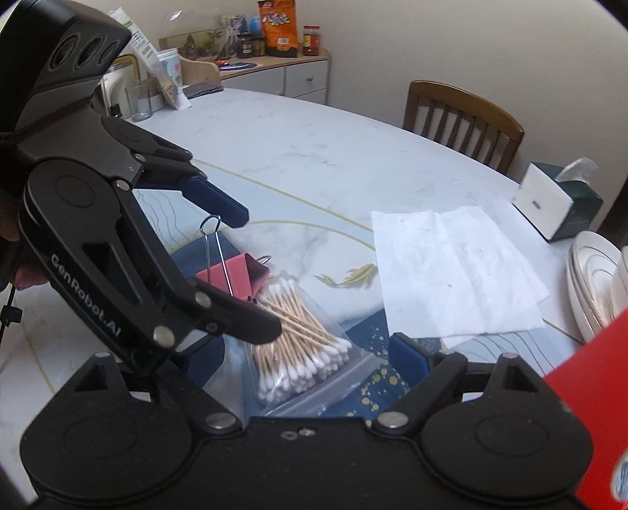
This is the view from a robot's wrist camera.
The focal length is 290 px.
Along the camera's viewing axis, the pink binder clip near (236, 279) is 180 mm out.
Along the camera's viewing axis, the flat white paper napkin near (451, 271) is 244 mm out.
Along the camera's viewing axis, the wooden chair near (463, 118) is 864 mm out.
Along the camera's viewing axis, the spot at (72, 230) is 69 mm out.
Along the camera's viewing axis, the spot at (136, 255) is 96 mm out.
